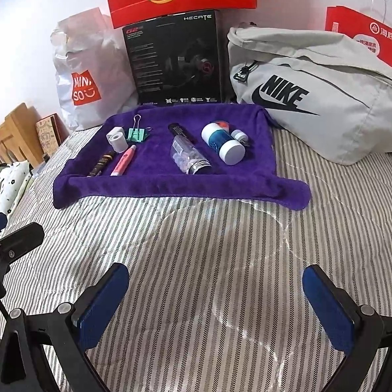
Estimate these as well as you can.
Checking: how far is the grey Nike bag near <327, 93> from my camera right now? Use m. Round it. 0.23
Checking: how far is the white-and-teal bottle near <221, 142> from my camera right now? Use m. Round it. 0.28
Checking: how far is the white tape roll near <117, 139> from my camera right now? Use m. Round it. 0.35
Checking: how far is the green binder clip near <138, 134> from my camera right now? Use m. Round it. 0.37
Checking: how far is the purple towel near <158, 185> from my camera right now? Use m. Round it. 0.26
Checking: how far is the surface at <109, 355> from my camera right now? Use m. Round it. 0.15
Which of the dark brown tube near <102, 162> and the surface at <377, 288> is the camera farther from? dark brown tube near <102, 162>
